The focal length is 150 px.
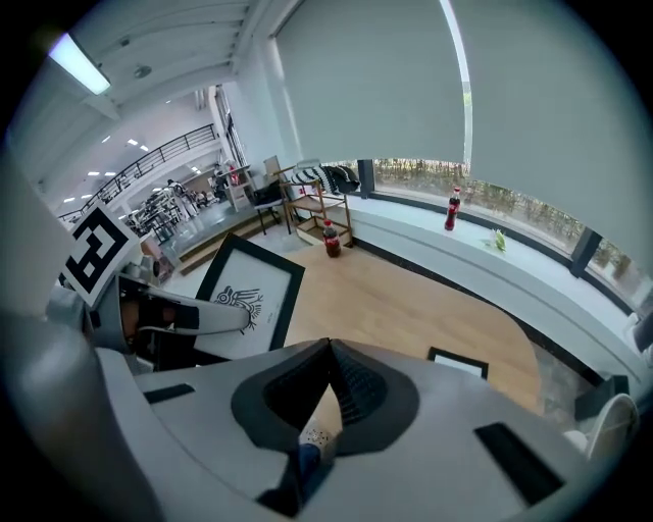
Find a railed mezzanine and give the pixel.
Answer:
(174, 148)

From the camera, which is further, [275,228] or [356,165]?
[275,228]

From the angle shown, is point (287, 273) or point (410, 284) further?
point (410, 284)

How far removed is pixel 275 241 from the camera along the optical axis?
2060 millimetres

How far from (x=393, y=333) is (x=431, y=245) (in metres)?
0.745

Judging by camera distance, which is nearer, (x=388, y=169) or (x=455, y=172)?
(x=455, y=172)

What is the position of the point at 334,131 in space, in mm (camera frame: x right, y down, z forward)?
(35, -1249, 1175)

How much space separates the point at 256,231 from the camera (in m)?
2.383

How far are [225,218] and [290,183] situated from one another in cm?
221.1

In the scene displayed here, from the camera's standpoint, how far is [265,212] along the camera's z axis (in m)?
2.564

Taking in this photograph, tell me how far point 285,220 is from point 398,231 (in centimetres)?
202.9

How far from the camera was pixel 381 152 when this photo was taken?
3.255 ft

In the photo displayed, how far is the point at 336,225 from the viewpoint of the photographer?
1.552 m

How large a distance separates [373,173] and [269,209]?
1.797m

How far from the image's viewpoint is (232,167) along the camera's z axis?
4587 mm

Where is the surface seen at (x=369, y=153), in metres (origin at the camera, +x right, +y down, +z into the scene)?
(0.319, -0.898, 1.067)

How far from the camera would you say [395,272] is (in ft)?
1.765

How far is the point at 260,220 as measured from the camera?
2330 millimetres
